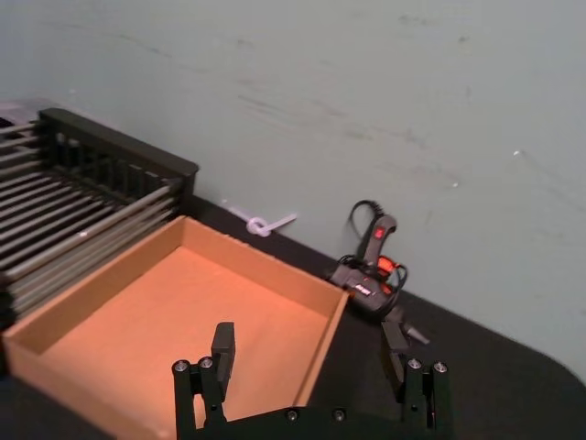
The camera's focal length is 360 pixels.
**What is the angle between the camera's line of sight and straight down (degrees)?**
Around 59 deg

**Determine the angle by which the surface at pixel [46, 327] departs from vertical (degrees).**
Around 1 deg

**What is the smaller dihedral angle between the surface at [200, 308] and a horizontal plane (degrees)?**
Around 1 deg

